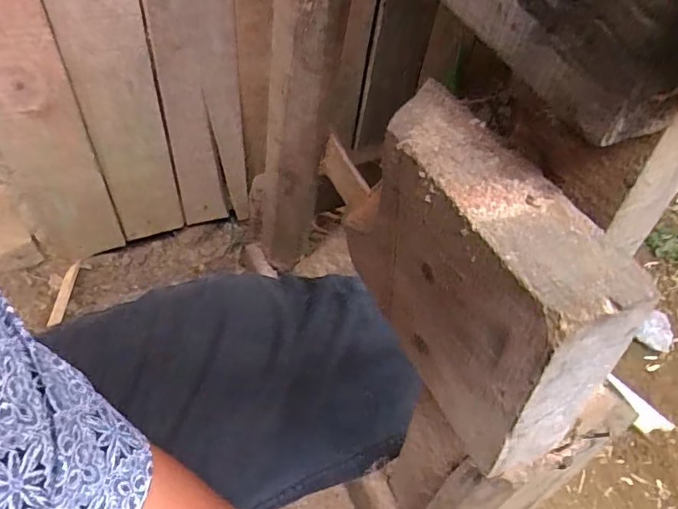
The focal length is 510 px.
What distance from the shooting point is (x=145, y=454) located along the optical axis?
10.78 inches

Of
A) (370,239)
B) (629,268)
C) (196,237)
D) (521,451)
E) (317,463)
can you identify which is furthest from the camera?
(196,237)

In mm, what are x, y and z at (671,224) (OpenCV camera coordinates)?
(610, -56, 945)

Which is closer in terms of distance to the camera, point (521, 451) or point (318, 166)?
point (521, 451)

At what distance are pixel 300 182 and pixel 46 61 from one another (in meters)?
0.28

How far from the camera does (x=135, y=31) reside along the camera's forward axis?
0.54m

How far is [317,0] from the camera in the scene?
370mm

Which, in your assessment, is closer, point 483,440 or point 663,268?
point 483,440

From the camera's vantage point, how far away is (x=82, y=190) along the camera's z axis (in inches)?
25.37

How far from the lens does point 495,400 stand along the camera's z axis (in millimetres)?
201

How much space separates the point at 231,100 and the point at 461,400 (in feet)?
1.79

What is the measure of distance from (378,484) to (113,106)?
502 millimetres

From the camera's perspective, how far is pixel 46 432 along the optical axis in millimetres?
226

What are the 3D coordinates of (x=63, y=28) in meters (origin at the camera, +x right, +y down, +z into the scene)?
(-0.266, -0.218, 0.497)

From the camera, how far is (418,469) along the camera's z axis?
1.409ft

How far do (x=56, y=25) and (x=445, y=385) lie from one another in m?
0.49

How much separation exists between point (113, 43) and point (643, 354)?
32.04 inches

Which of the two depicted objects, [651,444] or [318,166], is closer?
[318,166]

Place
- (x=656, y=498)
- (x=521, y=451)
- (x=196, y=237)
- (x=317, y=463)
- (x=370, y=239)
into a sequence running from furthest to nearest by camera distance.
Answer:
(x=196, y=237) → (x=656, y=498) → (x=317, y=463) → (x=370, y=239) → (x=521, y=451)

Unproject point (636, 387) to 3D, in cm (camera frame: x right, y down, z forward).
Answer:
(42.5, 19.0, 73.5)

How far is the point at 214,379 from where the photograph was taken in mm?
396

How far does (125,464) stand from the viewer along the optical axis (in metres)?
0.26

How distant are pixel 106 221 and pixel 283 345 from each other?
405 millimetres
